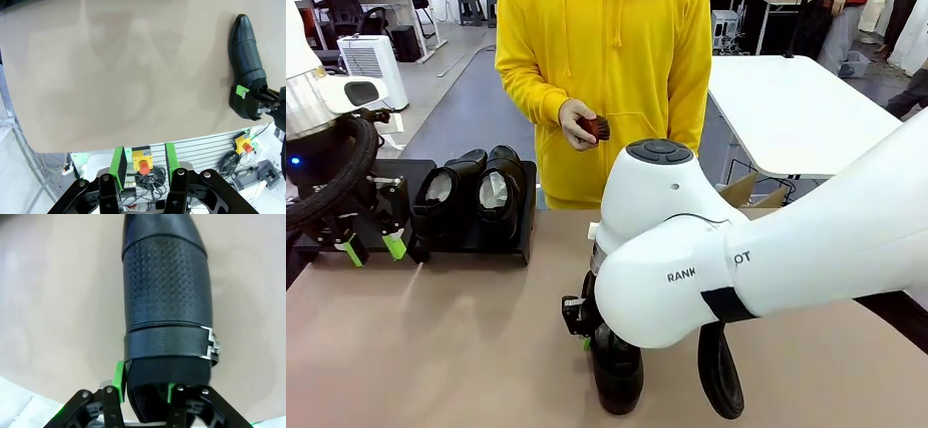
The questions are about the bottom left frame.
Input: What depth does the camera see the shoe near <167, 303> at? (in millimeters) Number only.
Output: 111
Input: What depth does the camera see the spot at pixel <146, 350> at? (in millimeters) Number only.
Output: 105
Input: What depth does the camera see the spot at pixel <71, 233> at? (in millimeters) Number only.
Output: 174
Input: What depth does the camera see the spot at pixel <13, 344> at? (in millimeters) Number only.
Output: 270
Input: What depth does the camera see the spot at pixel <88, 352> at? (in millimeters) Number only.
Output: 232
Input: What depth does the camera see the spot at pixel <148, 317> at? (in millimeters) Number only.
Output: 110
